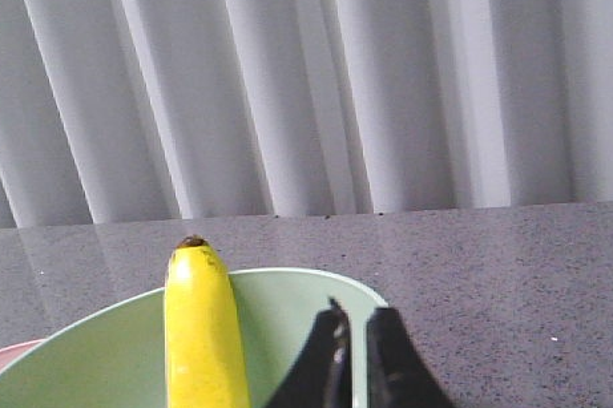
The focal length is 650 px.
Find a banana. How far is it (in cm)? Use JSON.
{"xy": [206, 378], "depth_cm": 32.6}
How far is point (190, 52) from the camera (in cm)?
75.7
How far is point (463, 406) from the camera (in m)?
0.378
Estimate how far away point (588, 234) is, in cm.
57.0
